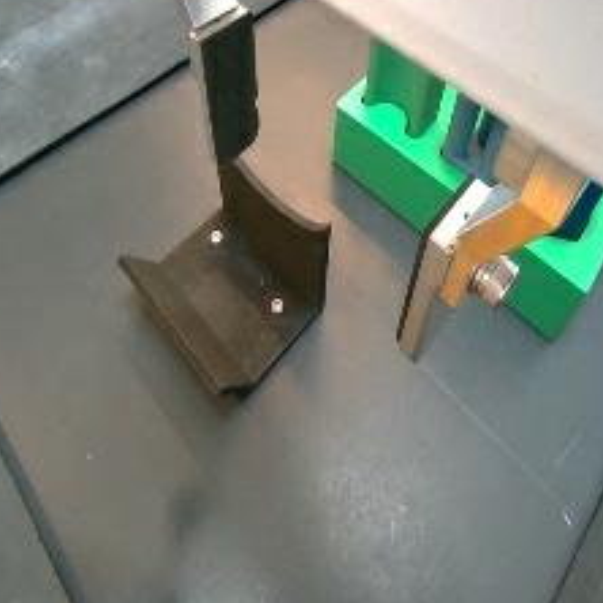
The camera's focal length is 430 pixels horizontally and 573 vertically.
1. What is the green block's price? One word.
Unknown
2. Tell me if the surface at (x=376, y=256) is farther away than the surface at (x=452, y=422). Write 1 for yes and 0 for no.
1
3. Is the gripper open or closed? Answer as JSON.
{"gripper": "open"}
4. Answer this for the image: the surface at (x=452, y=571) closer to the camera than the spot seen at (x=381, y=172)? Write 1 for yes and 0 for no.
1
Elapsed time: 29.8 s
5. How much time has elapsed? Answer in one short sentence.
The elapsed time is 29.8 s.
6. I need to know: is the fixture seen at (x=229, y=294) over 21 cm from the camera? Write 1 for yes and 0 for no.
1
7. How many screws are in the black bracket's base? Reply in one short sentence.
There are two screws in its base.
